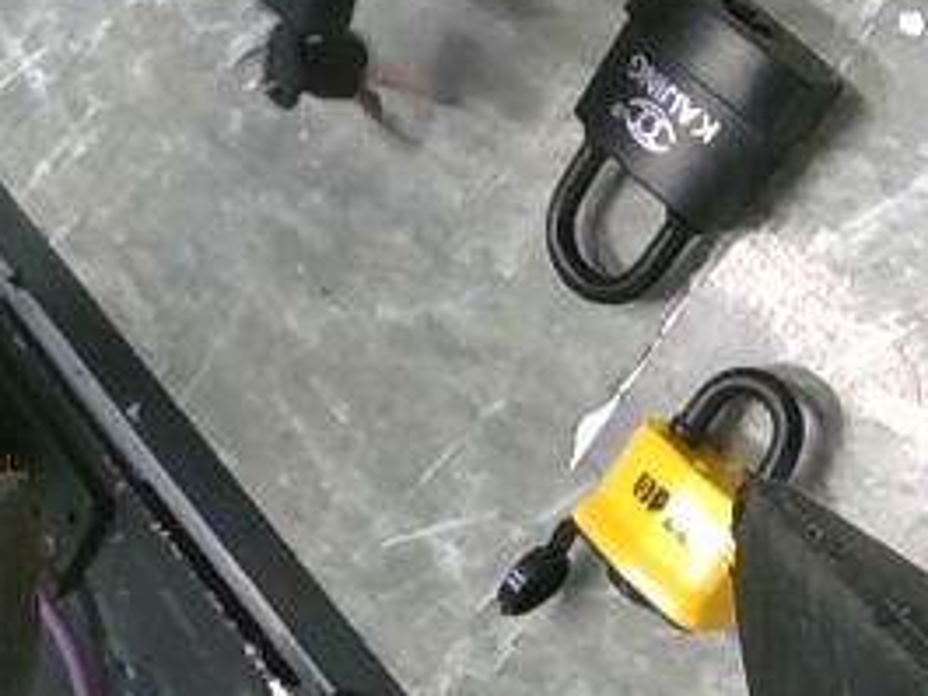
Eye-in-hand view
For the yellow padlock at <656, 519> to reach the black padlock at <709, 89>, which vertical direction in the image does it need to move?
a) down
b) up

b)

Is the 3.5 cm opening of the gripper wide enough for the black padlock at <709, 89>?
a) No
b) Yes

a)

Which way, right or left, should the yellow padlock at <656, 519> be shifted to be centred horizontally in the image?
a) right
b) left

b)

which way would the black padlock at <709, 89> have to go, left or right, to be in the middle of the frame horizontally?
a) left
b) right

a)

